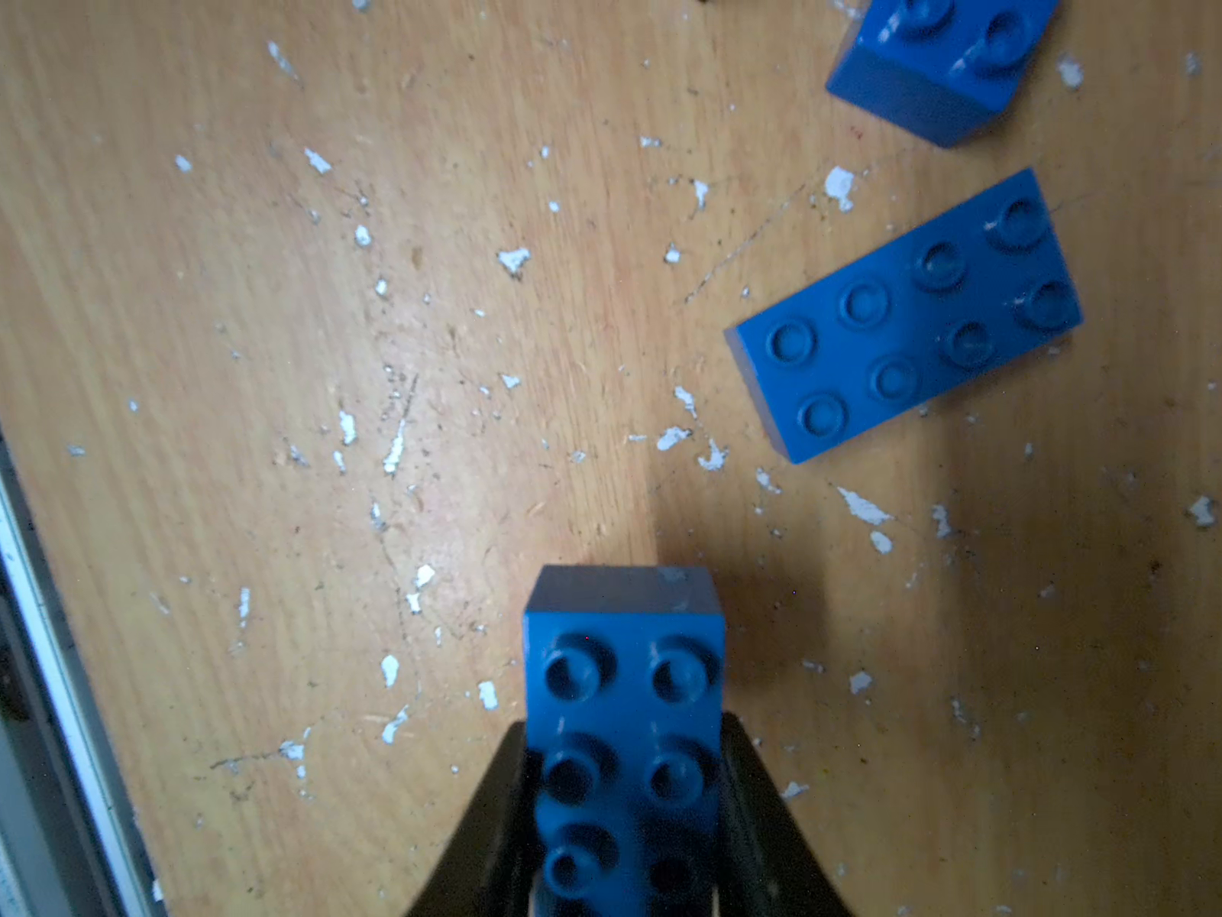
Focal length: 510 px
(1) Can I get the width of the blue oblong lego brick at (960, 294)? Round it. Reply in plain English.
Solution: Somewhere near 3 centimetres.
